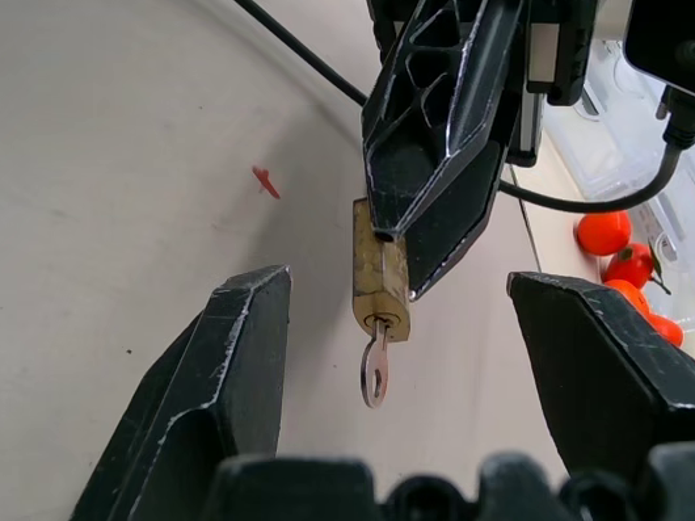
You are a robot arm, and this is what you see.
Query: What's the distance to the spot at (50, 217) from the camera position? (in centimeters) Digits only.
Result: 14.6
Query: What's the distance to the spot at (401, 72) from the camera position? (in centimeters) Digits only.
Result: 10.5
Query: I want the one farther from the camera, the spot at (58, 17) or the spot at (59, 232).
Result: spot at (58, 17)
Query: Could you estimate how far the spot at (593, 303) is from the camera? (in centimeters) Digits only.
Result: 7.6
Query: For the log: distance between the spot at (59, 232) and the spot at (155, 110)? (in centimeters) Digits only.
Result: 6.0
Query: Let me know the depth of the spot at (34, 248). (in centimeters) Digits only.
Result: 14.1
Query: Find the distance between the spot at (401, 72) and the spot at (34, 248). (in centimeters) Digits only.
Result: 10.7
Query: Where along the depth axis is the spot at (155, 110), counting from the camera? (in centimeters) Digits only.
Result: 18.4
